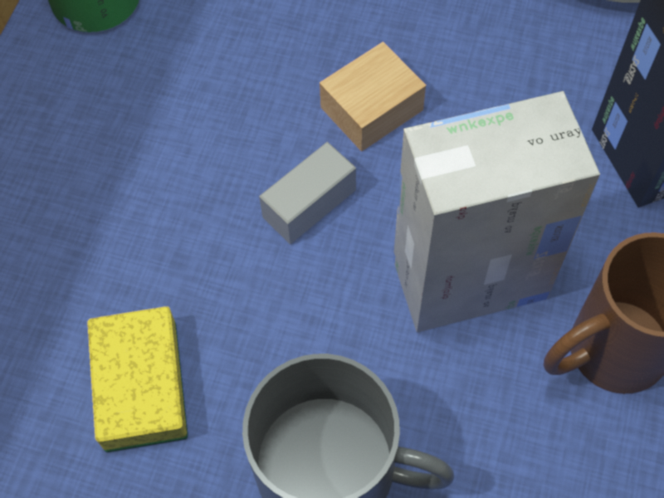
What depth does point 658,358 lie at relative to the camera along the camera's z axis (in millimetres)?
637

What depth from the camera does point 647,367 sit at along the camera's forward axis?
65.1 centimetres

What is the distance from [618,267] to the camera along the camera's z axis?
0.67 m

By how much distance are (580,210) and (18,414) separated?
0.39 meters

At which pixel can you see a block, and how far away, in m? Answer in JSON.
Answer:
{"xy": [372, 96], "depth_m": 0.768}

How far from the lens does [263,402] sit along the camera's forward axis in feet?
2.10

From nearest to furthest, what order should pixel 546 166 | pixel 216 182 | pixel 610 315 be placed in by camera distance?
1. pixel 546 166
2. pixel 610 315
3. pixel 216 182

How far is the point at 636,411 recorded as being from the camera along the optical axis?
27.28 inches

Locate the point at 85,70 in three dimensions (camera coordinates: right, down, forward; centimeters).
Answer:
(-19.6, -14.2, 82.4)

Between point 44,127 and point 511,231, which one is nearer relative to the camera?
point 511,231

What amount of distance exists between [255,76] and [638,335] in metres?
0.37

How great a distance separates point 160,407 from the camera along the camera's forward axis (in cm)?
66.9

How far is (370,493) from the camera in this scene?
60.1 centimetres

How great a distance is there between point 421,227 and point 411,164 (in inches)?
1.58

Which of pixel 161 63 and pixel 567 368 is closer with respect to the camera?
pixel 567 368

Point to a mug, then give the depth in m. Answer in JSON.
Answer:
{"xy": [617, 338], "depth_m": 0.630}

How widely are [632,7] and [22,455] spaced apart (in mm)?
579

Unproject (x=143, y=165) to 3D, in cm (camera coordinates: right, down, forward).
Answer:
(-14.3, -6.3, 78.4)

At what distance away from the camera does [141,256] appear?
750 mm
